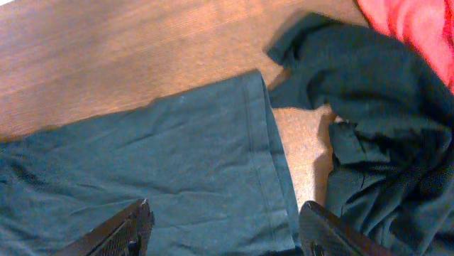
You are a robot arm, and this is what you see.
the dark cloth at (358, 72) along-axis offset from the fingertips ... 0.192 metres
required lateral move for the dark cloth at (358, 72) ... right
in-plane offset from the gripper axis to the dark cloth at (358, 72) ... right 0.151 metres / up 0.020 metres
